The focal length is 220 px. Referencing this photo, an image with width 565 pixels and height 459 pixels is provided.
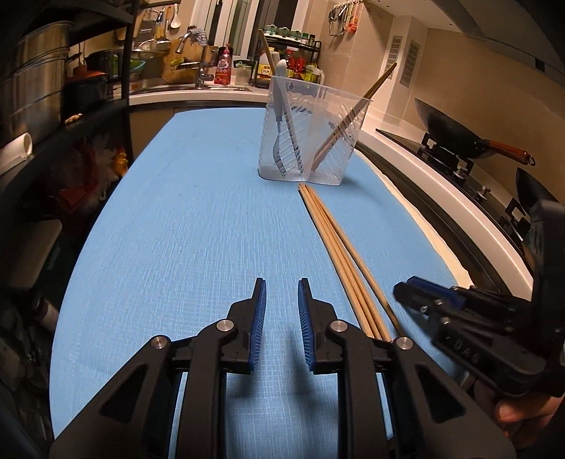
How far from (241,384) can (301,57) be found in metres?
1.543

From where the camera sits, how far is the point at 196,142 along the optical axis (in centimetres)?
39.7

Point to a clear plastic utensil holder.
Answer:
(311, 134)

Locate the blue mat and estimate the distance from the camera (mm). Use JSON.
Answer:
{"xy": [198, 219], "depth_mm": 227}

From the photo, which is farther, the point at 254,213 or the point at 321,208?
the point at 321,208

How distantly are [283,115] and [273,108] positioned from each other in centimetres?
1.7

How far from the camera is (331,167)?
1.086 feet

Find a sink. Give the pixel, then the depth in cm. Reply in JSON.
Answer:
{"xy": [198, 85], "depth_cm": 101.0}

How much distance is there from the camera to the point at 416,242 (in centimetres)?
27.1

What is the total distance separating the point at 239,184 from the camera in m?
0.298

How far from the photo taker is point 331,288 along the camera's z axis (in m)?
0.190

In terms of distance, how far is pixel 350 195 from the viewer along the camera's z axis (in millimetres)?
333

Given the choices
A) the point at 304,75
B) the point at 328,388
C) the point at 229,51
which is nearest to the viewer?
the point at 328,388

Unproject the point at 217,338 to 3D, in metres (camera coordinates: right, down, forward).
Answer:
(-0.024, 0.039, 0.069)

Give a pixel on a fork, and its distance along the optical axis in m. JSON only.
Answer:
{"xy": [279, 108], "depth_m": 0.257}

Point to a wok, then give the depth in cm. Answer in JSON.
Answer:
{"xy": [456, 134], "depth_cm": 43.4}

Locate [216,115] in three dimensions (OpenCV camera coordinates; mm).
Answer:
(-204, -347, 578)

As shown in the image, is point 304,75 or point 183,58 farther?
point 304,75

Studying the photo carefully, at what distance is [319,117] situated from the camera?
0.271 meters

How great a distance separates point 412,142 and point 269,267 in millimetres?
750

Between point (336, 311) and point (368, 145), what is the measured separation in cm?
52.2

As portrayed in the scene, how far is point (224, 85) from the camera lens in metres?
1.061
